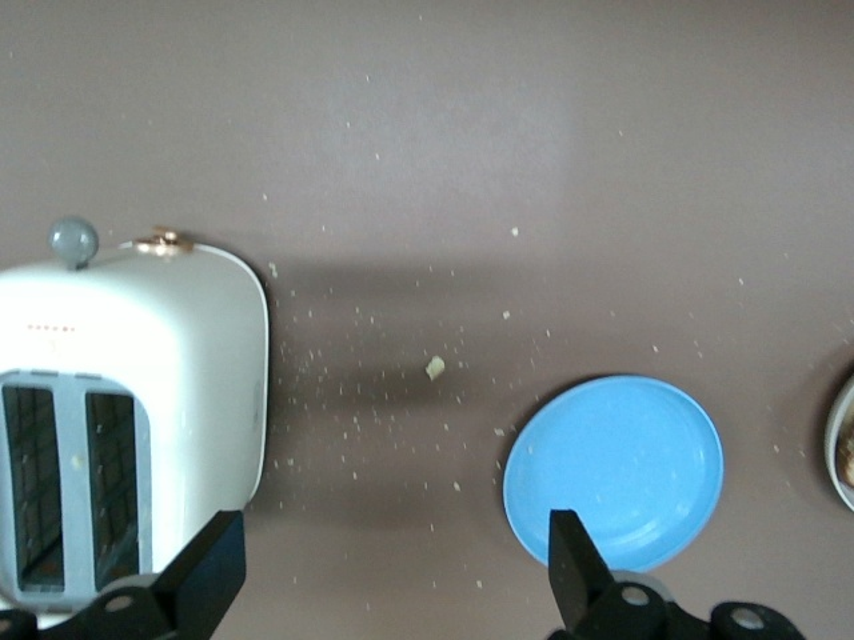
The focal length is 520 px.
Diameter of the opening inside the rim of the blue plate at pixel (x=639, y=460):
0.19 metres
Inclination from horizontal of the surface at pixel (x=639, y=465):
1°
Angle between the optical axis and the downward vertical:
13°
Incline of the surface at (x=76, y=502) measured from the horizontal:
6°
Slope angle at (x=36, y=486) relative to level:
80°
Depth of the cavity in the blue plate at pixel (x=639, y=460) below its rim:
0.02 metres
